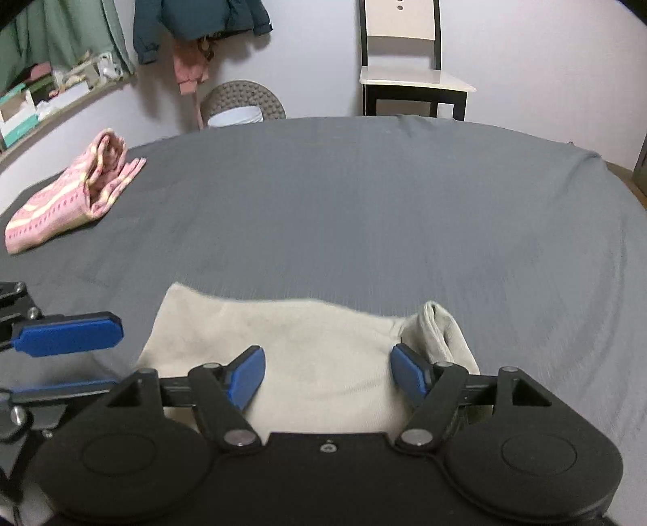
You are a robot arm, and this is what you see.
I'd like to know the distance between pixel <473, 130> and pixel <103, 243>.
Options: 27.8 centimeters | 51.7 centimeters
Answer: 51.7 centimeters
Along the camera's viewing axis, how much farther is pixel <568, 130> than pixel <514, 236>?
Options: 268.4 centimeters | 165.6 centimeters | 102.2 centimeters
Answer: 102.2 centimeters
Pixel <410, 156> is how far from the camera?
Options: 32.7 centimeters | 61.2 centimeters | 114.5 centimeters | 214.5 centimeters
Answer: 32.7 centimeters
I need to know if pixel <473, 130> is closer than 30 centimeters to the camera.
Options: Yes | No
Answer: No
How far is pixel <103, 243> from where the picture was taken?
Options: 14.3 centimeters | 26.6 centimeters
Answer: 26.6 centimeters
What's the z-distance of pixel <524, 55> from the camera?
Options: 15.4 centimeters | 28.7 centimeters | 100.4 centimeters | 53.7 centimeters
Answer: 100.4 centimeters
